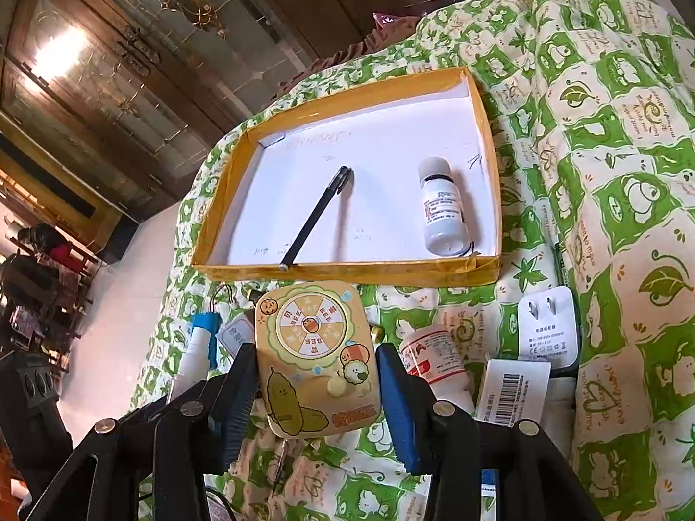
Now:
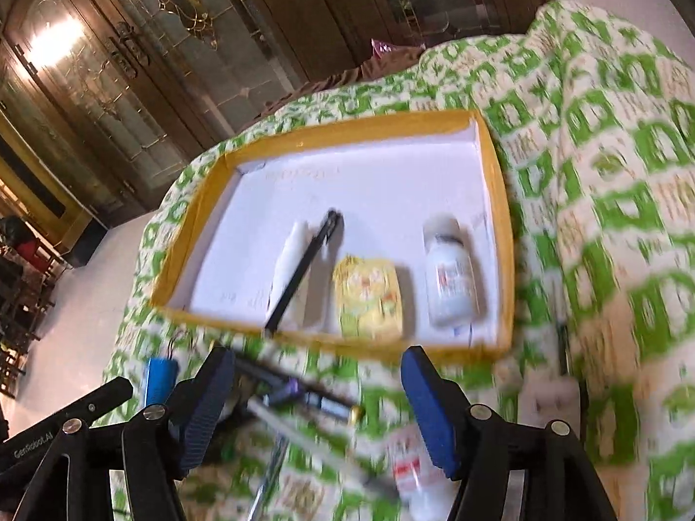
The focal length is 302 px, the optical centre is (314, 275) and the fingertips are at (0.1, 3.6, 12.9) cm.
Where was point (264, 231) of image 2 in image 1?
[288, 192]
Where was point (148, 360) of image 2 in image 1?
[192, 317]
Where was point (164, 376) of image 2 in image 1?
[208, 326]
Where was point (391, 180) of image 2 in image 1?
[394, 136]
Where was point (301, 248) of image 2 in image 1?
[318, 198]
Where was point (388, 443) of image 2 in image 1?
[403, 349]
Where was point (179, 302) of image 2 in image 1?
[217, 259]
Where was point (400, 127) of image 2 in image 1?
[400, 89]
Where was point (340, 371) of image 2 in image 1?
[361, 299]
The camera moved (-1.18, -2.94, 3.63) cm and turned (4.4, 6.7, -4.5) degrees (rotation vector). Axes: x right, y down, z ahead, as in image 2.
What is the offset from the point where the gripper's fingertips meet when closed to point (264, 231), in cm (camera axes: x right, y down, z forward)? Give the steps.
Match in image 1: (288, 192)
Lens distortion: too large to triangulate
Estimated depth ≈ 31.4 cm
Right of the camera = (x - centre x) · depth / focal length = (264 - 314) · 31.4 / 302 = -5.2 cm
Down from the camera = (y - centre y) · depth / focal length = (231 - 275) · 31.4 / 302 = -4.6 cm
From the fingertips = (right, down, depth) - fingertips = (-5.2, -4.6, 31.4) - (0.1, 3.6, 12.9) = (-5.3, -8.2, 18.5) cm
Would the fingertips close on that exact spot? no
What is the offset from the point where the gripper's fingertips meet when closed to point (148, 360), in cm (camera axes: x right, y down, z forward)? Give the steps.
Match in image 1: (192, 317)
Lens distortion: too large to triangulate
Estimated depth ≈ 28.4 cm
Right of the camera ≈ -18.0 cm
Down from the camera ≈ 9.2 cm
From the fingertips = (right, down, depth) - fingertips = (-18.0, 9.2, 28.4) - (0.1, 3.6, 12.9) = (-18.1, 5.6, 15.5) cm
Would the fingertips close on that exact spot? no
